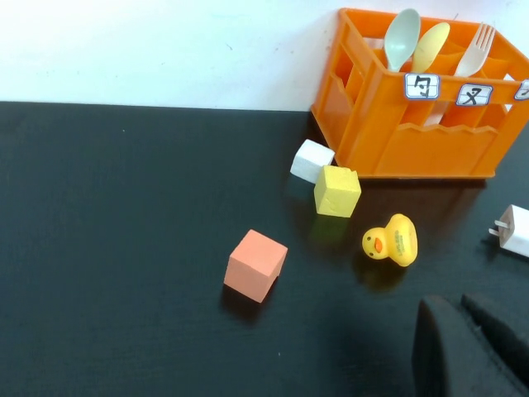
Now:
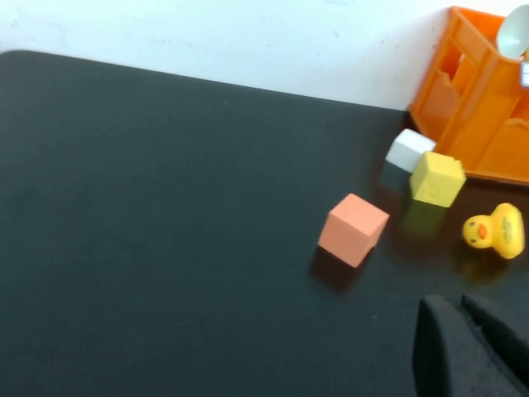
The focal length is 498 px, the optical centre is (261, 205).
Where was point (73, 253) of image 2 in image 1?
out of view
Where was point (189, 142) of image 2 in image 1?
[86, 185]
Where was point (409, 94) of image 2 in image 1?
[310, 95]
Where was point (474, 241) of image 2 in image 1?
[372, 254]
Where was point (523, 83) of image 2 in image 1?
[408, 94]
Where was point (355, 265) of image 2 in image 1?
[260, 301]
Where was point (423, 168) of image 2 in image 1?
[323, 184]
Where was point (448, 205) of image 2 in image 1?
[349, 215]
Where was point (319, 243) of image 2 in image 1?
[225, 282]
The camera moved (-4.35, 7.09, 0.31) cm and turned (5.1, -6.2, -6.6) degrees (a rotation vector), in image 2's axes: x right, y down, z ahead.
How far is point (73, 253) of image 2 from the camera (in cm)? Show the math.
In image 1: out of view, so can't triangulate
Estimated depth ≈ 35.7 cm
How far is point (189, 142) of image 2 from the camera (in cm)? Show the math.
In image 1: (86, 185)
Lens distortion: small
Without the rotation = (86, 185) rotated by (-5.1, 6.2, 6.6) degrees = (145, 213)
Parallax in y = 213 − 142 = 71 px
Pixels from centre = 213 − 205 = 8 px
Depth = (focal length × move down − pixels from centre × move ahead) ÷ parallax = (498 × 7.09 − 8 × 0.31) ÷ 71 = (3530.82 − 2.48) ÷ 71 = 3528.34 ÷ 71 = 49.7 cm
